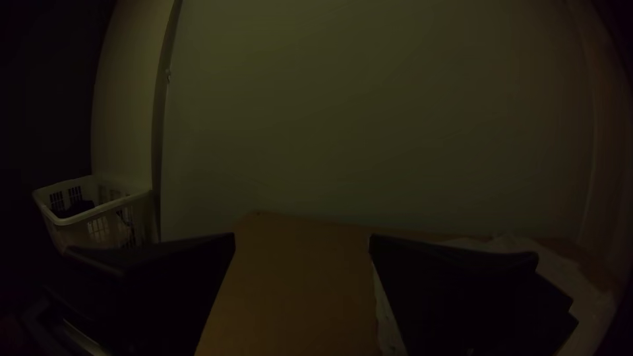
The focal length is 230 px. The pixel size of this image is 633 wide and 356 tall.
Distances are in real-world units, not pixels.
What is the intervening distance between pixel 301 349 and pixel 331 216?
0.429 m

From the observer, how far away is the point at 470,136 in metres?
0.490

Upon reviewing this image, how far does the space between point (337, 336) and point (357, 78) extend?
1.789ft

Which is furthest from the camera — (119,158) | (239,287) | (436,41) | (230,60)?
(119,158)

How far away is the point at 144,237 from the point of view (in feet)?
2.300

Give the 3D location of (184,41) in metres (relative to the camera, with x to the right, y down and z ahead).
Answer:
(-0.393, -0.467, 0.585)

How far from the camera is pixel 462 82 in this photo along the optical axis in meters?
0.466

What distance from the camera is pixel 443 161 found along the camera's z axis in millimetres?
518

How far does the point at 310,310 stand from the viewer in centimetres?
24.0

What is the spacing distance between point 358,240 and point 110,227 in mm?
721

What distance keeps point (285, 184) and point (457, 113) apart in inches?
20.13

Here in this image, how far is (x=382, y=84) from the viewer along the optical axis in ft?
1.695

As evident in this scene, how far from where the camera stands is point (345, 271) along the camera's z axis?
32.3 cm

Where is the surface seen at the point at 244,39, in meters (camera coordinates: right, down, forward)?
(-0.165, -0.410, 0.553)

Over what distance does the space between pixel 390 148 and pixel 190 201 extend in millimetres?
625

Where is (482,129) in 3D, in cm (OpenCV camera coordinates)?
(50.4, -14.3, 47.6)

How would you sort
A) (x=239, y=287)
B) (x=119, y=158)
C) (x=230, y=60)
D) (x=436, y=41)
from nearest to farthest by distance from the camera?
(x=239, y=287)
(x=436, y=41)
(x=230, y=60)
(x=119, y=158)

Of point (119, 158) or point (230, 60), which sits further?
point (119, 158)

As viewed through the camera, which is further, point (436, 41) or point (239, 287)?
point (436, 41)

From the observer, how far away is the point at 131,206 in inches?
24.76

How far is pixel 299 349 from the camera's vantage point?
179 millimetres

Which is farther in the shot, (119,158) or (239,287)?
(119,158)

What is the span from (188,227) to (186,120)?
14.07 inches
